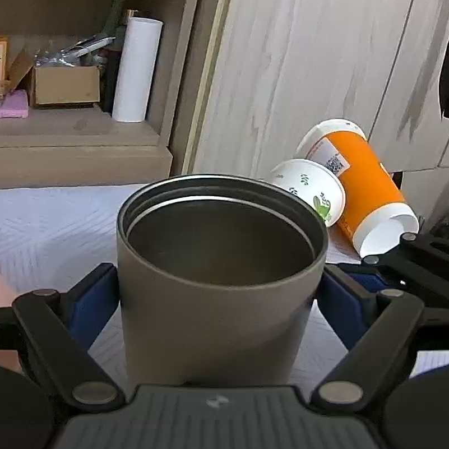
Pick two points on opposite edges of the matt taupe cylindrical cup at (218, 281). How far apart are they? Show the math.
True span: about 6.3 cm
Endpoints: (119, 281), (320, 281)
Span in the image = 320 - 119 = 201 px
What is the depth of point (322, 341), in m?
0.250
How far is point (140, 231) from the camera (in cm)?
15.3
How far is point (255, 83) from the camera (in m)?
0.640
